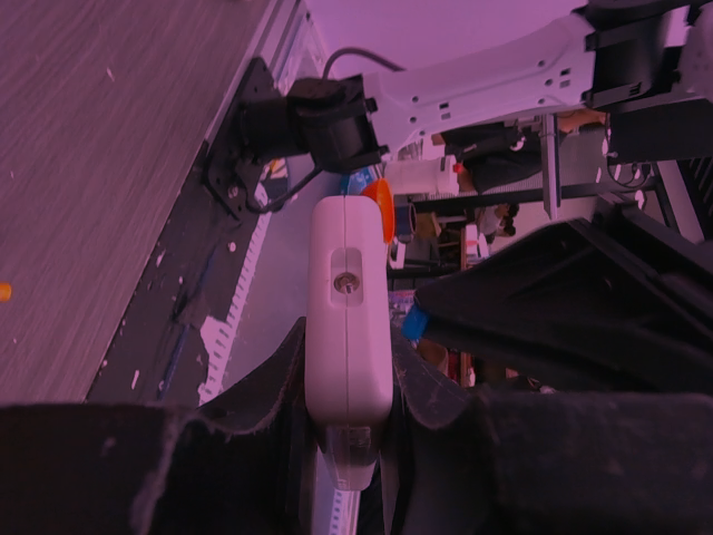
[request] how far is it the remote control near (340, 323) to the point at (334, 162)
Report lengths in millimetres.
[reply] 356 millimetres.
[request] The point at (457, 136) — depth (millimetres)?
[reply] 1481 millimetres.
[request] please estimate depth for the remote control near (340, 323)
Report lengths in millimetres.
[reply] 84 millimetres.
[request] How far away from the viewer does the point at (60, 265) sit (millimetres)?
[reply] 267 millimetres.
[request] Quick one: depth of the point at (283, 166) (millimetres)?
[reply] 551 millimetres.
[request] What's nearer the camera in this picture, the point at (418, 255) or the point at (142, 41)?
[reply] The point at (142, 41).
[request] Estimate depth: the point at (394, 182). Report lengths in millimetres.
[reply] 1008 millimetres.
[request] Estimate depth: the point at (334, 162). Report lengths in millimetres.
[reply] 421 millimetres.
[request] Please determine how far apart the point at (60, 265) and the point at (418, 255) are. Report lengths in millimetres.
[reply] 3937 millimetres.
